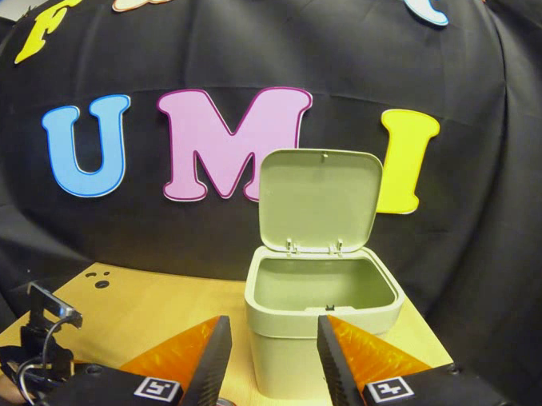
Vertically in the image, from the pale green desktop bin near 318,275 to the lid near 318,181: up or down? Return JSON.
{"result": "up"}
Looking at the gripper camera image, is the lid narrower than 15 centimetres? Return JSON.
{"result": false}
